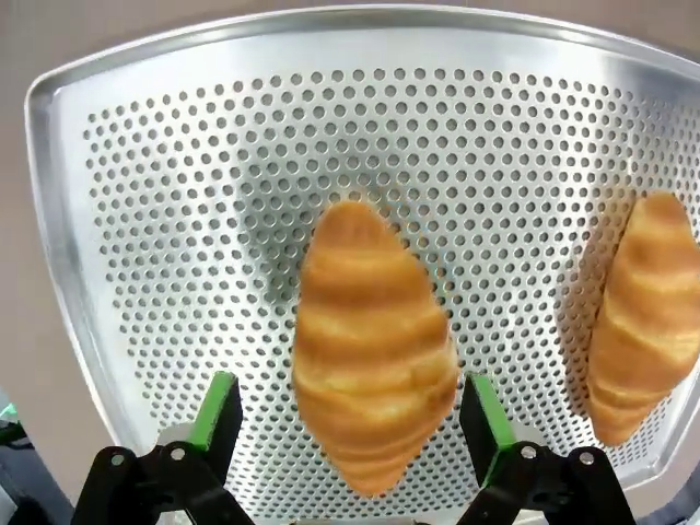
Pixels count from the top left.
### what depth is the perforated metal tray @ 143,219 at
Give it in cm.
16.0 cm.

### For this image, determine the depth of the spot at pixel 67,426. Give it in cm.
20.7 cm.

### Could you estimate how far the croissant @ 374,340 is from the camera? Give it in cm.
13.6 cm.

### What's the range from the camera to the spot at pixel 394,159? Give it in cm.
15.6 cm.

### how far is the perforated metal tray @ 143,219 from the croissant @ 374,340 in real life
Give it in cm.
11.4 cm.

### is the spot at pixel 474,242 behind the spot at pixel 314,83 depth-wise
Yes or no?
Yes.

